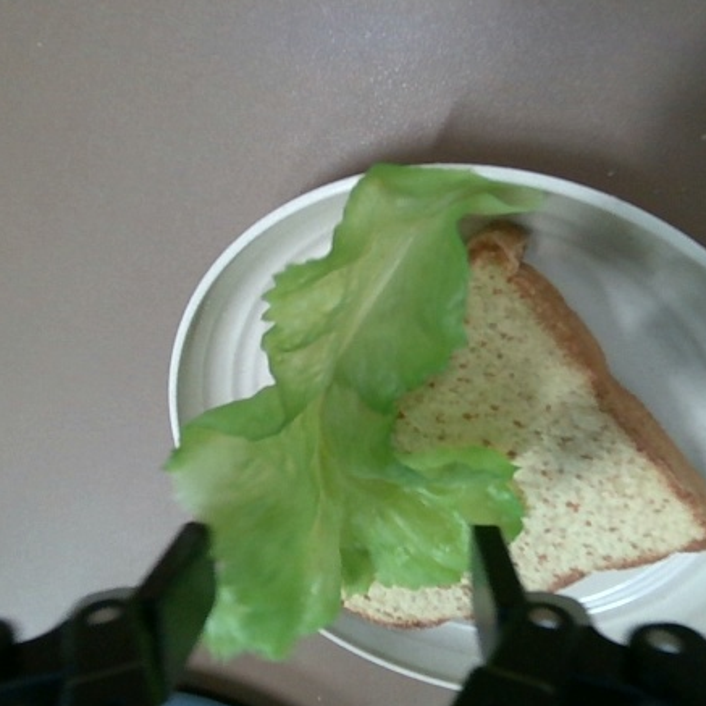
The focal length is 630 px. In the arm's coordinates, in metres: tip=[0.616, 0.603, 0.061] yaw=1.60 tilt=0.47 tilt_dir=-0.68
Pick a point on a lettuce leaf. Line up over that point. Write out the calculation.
Lettuce leaf: pixel (317, 509)
Spot straight below the gripper: (346, 553)
Gap right in the image ≈ -0.007 m
Gap up in the image ≈ 0.015 m
Image right, in the arm's axes = (cos(yaw), sin(yaw)) = (cos(1.60), sin(1.60)) = (-0.029, 1.000)
Image up, in the arm's axes = (-sin(yaw), cos(yaw)) = (-1.000, -0.029)
Move = gap right * image right + gap up * image up = -0.007 * (-0.029, 1.000) + 0.015 * (-1.000, -0.029) = (-0.015, -0.007) m
New position = tip + move = (0.616, 0.603) + (-0.015, -0.007) = (0.601, 0.596) m
Length of the move = sqrt((-0.015)^2 + (-0.007)^2) = 0.017 m
Lined up before moving (within 0.02 m)? 0.017 < 0.02, so yes
